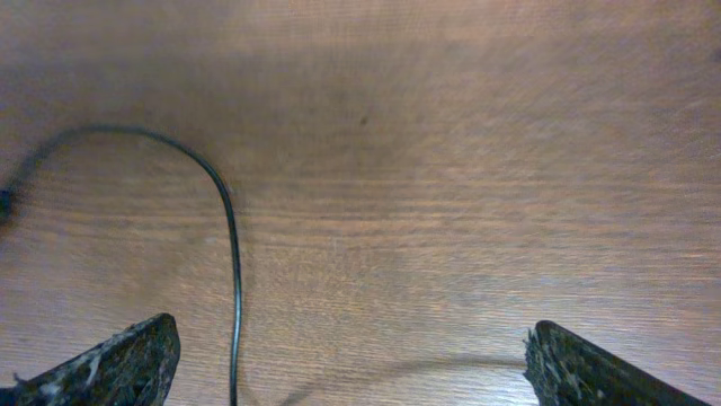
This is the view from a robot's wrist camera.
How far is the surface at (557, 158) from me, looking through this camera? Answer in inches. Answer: 6.9 inches
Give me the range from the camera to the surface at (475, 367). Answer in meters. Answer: 0.174 meters
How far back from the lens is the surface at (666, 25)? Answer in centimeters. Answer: 17.2 centimeters
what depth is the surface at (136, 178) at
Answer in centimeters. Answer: 20.5 centimeters
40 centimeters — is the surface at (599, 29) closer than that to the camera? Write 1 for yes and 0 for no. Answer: 1
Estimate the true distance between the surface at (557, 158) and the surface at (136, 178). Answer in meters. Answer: 0.223 meters
